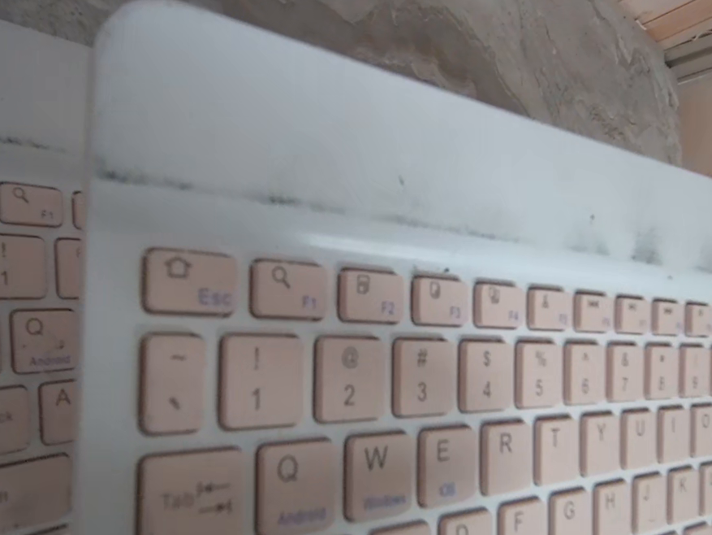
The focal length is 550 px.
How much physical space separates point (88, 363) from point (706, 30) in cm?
73.6

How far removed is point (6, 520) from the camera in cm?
13.0

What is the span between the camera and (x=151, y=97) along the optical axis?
80mm

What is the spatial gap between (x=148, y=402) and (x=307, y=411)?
2.5 centimetres

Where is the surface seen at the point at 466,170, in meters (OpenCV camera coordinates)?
(0.023, -0.018, 0.112)

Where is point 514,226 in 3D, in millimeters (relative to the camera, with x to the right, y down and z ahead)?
(35, -8, 119)

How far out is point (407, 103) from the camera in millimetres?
105

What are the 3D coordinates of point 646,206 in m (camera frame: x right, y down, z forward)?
(0.080, -0.015, 0.148)

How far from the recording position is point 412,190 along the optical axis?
4.11 inches

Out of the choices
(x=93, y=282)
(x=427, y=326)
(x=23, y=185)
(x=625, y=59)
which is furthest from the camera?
(x=625, y=59)

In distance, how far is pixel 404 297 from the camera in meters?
0.102

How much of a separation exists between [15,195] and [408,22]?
195mm

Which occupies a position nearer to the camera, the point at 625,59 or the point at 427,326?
the point at 427,326

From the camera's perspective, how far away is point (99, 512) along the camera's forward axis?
71 mm

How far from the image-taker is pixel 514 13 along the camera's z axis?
35.1 cm

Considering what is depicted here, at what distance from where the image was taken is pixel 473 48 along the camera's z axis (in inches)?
12.29

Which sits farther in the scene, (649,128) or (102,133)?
(649,128)

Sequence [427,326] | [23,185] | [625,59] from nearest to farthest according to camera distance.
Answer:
[427,326]
[23,185]
[625,59]

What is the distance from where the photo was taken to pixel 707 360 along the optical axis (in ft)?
0.530

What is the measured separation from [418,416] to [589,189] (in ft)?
0.235

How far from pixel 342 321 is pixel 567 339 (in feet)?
0.204

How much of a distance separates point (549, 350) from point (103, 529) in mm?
94

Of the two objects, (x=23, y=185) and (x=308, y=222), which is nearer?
(x=308, y=222)
